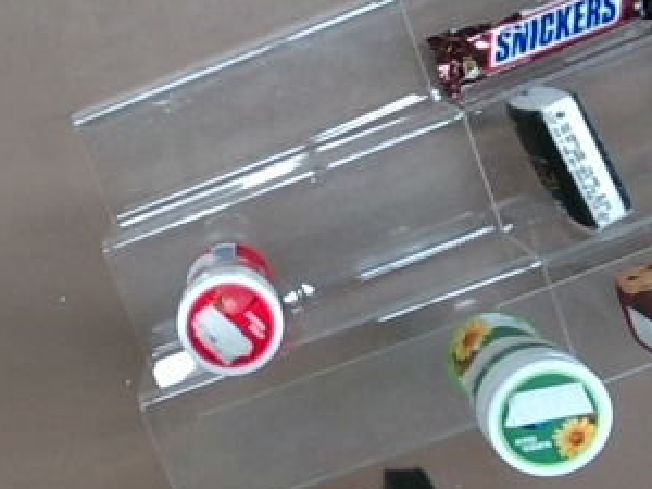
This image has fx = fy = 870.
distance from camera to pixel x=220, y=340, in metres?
0.406m
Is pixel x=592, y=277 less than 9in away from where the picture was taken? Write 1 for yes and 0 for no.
0
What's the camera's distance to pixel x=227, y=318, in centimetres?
40.1cm
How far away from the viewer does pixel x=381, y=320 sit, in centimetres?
59.8cm
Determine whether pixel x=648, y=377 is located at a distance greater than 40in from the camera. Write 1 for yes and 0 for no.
0
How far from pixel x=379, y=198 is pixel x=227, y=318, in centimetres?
21.6cm
